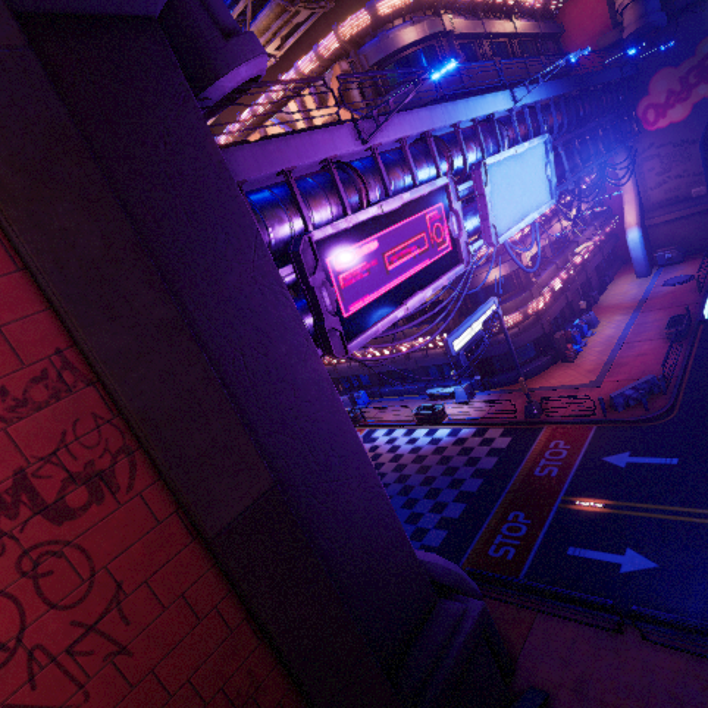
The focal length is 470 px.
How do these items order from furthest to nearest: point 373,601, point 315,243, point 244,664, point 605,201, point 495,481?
point 605,201, point 495,481, point 315,243, point 373,601, point 244,664

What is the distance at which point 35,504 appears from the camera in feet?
17.9

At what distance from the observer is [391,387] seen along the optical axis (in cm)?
3801

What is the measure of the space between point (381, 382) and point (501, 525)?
807 inches

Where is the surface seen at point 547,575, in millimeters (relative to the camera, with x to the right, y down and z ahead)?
(6867, 7854, 16093)

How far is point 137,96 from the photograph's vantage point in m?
7.75

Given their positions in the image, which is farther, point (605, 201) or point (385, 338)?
point (605, 201)

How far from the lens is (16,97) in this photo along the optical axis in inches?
220

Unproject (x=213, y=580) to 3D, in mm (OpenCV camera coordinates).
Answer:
(-1973, 3229, 6683)

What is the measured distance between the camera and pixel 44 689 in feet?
17.3

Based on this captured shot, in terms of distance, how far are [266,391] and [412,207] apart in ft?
25.6

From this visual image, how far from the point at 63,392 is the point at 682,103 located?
45.3 meters

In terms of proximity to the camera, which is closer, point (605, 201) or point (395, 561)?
point (395, 561)

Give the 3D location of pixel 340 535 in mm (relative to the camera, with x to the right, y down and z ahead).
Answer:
(-262, 3669, 9390)

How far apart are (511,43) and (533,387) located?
24.1 metres

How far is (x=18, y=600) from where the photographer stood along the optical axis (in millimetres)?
5228

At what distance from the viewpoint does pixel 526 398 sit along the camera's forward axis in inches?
1105

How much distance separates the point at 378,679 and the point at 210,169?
9.40 m

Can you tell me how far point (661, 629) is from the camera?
41.2 ft

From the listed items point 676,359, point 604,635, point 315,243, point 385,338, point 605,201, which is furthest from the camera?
point 605,201

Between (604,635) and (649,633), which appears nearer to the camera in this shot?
(649,633)

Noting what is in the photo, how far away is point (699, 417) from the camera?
65.8 feet

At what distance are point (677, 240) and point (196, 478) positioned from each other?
148 feet
